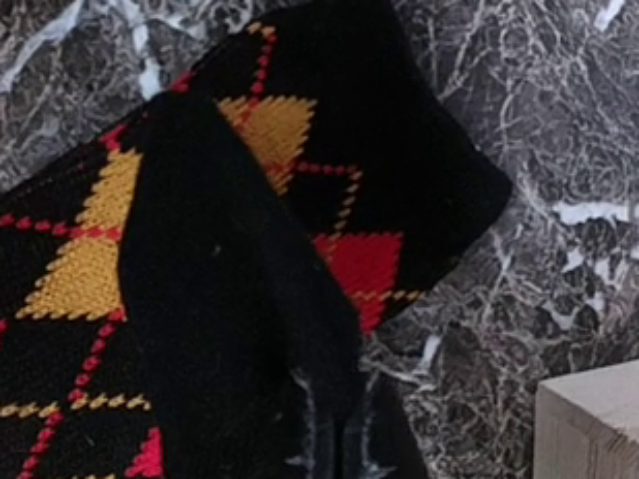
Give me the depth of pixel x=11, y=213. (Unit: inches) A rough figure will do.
5 in

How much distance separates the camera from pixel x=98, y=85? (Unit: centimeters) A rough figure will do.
16 cm

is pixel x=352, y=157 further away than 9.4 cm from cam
yes

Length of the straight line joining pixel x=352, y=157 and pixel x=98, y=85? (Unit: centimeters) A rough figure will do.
6 cm

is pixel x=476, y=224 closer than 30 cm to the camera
yes

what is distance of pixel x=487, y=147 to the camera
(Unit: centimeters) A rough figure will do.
18 cm

